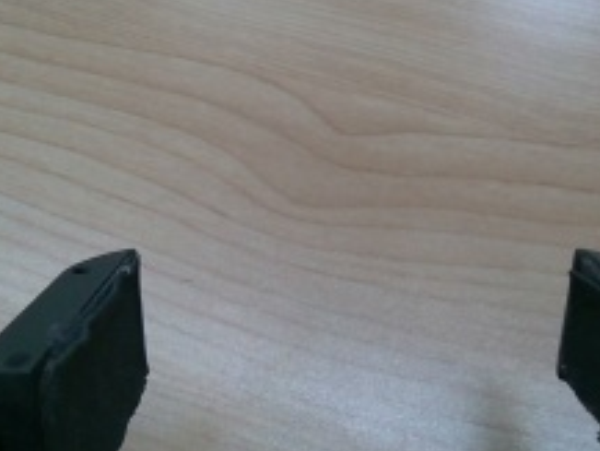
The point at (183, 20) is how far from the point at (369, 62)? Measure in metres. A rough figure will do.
About 0.06 m.
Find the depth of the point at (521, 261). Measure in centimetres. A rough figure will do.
14 cm or so.
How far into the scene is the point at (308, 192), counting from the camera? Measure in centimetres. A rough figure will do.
Somewhere near 15 cm.
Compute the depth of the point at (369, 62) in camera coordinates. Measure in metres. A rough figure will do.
Somewhere near 0.17 m.
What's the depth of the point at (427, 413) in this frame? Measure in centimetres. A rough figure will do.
I'd estimate 12 cm.
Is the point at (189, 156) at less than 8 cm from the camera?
No.
